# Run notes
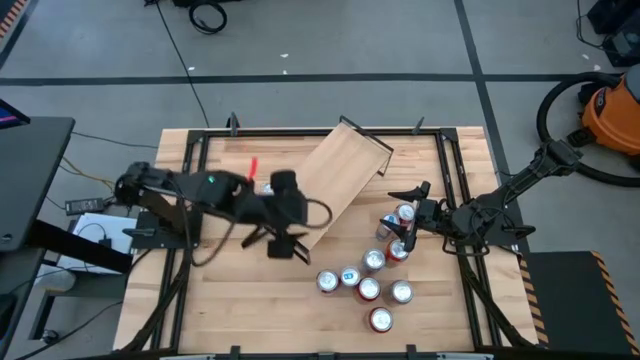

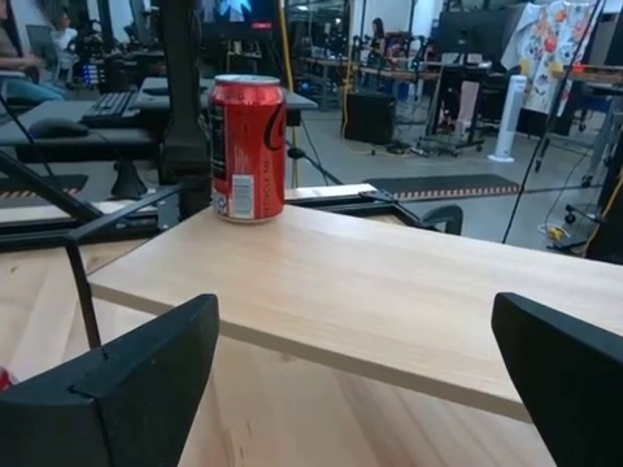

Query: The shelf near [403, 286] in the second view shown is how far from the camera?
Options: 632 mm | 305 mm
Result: 305 mm
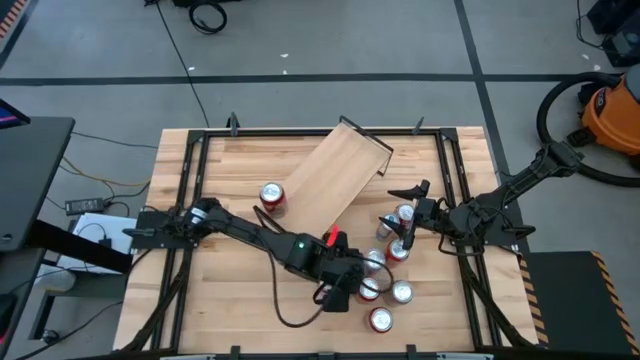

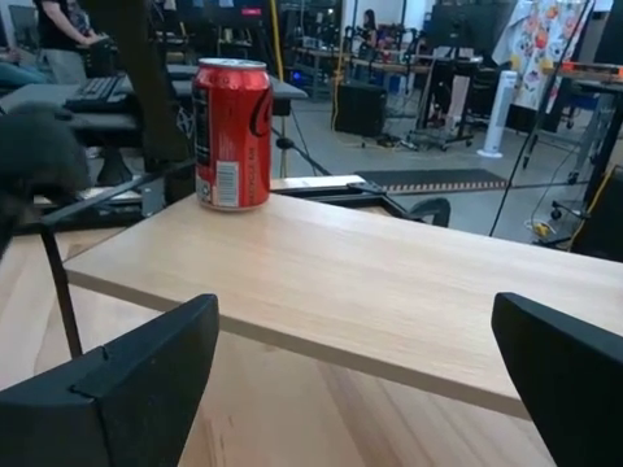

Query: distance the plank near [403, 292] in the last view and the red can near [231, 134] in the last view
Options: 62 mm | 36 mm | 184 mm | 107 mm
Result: 184 mm
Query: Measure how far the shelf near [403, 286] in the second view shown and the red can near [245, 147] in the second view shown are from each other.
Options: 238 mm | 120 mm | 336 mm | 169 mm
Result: 169 mm
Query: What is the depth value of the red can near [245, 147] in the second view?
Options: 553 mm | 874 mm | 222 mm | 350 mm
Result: 350 mm
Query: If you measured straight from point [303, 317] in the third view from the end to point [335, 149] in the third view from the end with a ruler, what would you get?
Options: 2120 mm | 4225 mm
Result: 4225 mm
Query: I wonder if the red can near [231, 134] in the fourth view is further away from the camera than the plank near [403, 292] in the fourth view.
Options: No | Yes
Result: Yes
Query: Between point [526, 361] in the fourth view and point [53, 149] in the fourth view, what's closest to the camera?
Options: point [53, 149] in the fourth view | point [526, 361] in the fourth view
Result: point [526, 361] in the fourth view
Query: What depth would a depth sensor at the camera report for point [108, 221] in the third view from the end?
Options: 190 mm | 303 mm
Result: 303 mm
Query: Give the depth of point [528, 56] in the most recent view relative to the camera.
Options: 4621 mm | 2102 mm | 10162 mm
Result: 4621 mm
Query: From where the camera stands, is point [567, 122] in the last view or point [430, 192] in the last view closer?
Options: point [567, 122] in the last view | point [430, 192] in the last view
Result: point [430, 192] in the last view
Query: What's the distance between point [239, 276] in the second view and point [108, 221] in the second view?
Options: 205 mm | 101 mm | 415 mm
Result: 101 mm
